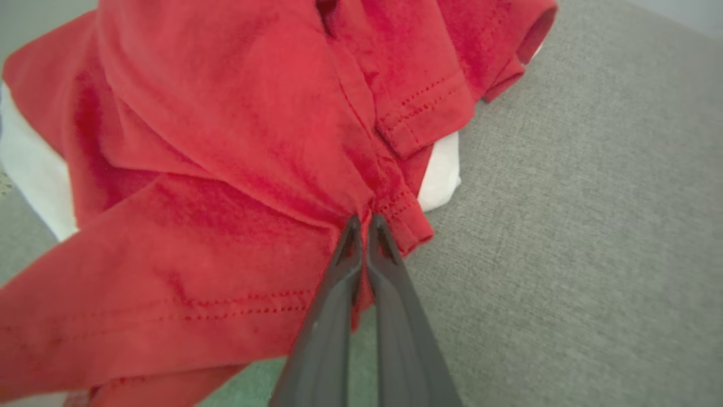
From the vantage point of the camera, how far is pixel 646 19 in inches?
4.21

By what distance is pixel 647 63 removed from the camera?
103mm

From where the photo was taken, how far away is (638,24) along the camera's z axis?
0.348ft

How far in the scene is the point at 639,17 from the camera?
0.107 m
